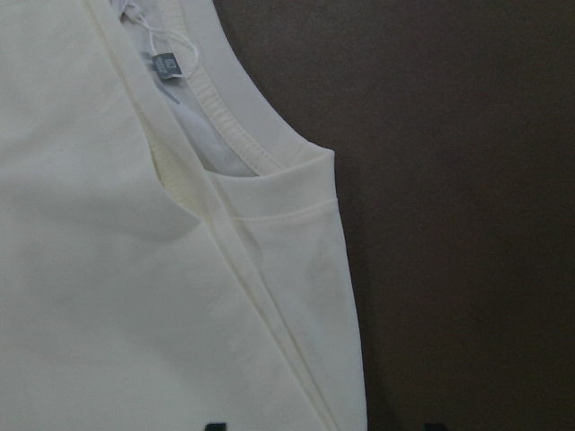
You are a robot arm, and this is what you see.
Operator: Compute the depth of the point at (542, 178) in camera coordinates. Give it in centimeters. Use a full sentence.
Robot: From the viewpoint of this photo, the point at (542, 178) is 18.7 cm away.
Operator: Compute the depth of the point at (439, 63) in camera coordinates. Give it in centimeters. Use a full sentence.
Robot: From the viewpoint of this photo, the point at (439, 63) is 20.0 cm away.
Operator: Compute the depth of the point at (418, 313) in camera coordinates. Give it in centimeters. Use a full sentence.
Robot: From the viewpoint of this photo, the point at (418, 313) is 18.5 cm away.
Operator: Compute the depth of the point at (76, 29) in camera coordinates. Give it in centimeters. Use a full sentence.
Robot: From the viewpoint of this photo, the point at (76, 29) is 22.3 cm away.
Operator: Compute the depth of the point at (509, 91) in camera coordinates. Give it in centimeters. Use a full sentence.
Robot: From the viewpoint of this photo, the point at (509, 91) is 19.4 cm away.
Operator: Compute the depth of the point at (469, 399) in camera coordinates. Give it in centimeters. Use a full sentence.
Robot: From the viewpoint of this photo, the point at (469, 399) is 17.8 cm away.
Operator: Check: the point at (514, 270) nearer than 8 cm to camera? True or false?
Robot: false
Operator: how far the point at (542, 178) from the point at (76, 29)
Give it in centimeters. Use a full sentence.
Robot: The point at (542, 178) and the point at (76, 29) sit about 24.5 cm from each other.
